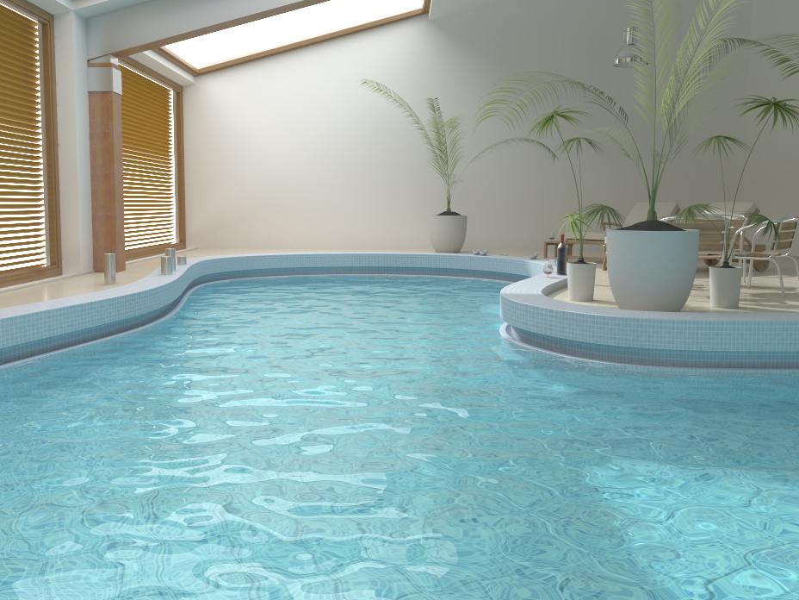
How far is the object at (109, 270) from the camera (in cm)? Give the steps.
Opposite edges: (109, 253), (110, 284)
Actual size ≈ 33.1 cm
Apparent size = sqrt((110 - 109)^2 + (284 - 253)^2) = 31 px
Focal length ≈ 760 px
Distance from the camera = focal length * actual size / apparent size = 760 * 33.1 / 31 = 811.5 cm
